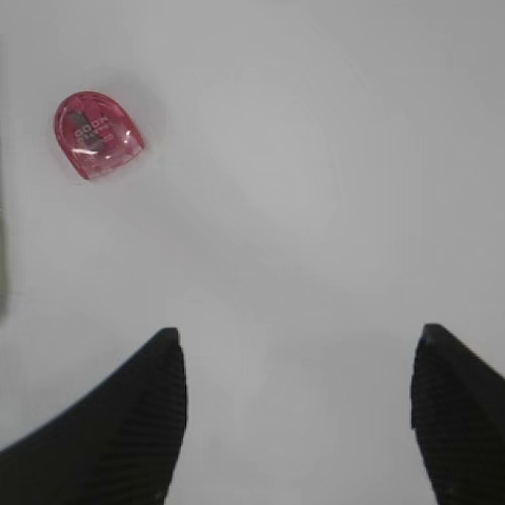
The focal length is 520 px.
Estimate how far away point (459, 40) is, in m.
0.34
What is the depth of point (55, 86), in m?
0.27
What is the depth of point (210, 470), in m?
0.30
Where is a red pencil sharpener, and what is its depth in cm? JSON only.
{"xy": [97, 137], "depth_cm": 26.5}
